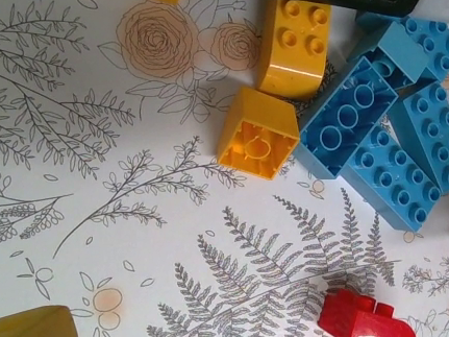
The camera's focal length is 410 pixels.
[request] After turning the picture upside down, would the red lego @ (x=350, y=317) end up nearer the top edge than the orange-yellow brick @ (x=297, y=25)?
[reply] yes
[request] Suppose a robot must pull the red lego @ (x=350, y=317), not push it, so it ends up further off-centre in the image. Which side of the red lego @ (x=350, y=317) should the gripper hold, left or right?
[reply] right
